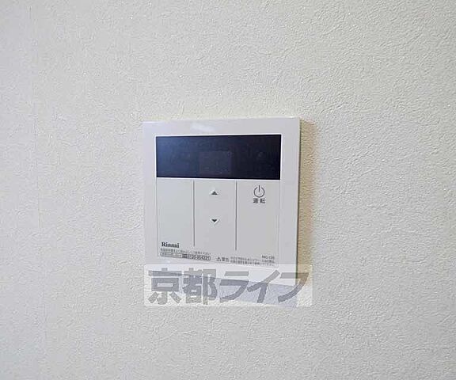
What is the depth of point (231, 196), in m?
0.206
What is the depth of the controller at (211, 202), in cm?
21.6
